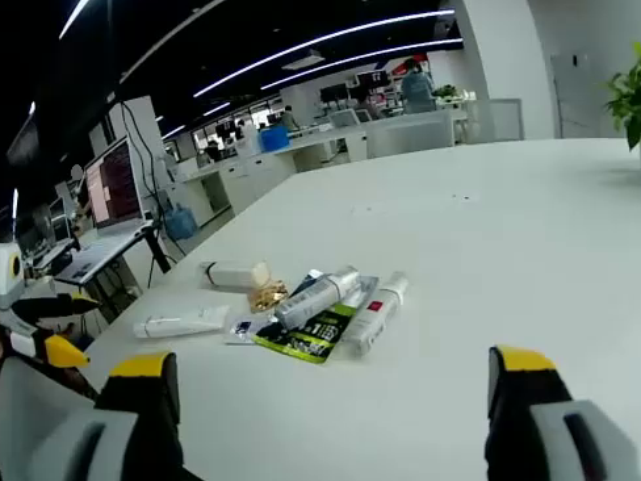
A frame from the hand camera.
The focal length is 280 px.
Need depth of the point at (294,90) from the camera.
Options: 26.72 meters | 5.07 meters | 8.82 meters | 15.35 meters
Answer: 5.07 meters
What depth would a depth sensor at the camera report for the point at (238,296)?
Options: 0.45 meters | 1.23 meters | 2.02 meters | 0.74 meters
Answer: 0.45 meters
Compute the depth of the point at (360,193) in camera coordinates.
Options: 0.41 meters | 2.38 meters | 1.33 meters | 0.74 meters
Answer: 0.74 meters
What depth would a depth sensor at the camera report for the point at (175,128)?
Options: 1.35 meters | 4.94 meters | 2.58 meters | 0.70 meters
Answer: 4.94 meters
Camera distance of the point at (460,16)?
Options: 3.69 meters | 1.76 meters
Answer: 1.76 meters
